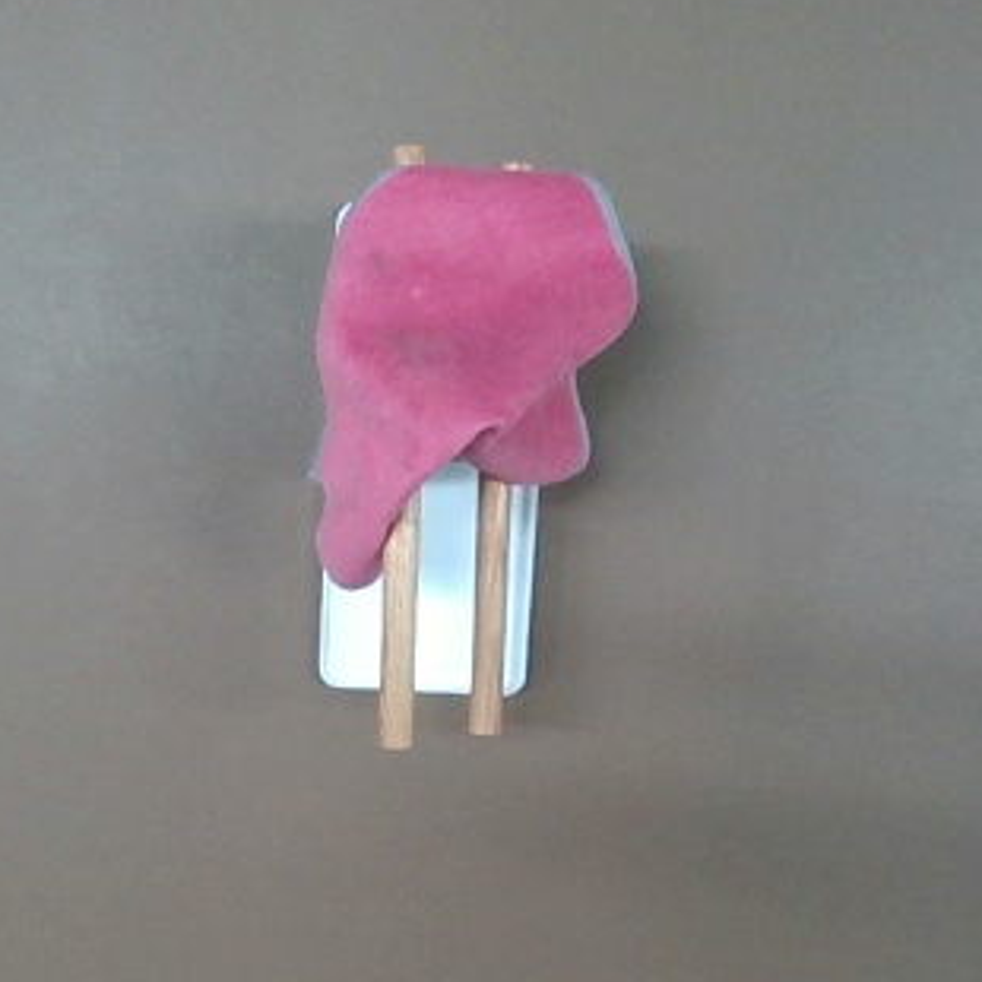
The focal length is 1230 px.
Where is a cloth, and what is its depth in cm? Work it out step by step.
Location: (476, 283)
Edges: (321, 376), (574, 376)
Size in pixels = 574 - 321 = 253 px
Real size ≈ 9.9 cm
Distance from the camera = focal length · real size / size in pixels = 1230 · 9.9 / 253 = 48.1 cm
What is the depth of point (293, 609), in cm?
63.7
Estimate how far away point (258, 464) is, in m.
0.625
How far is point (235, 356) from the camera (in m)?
0.617
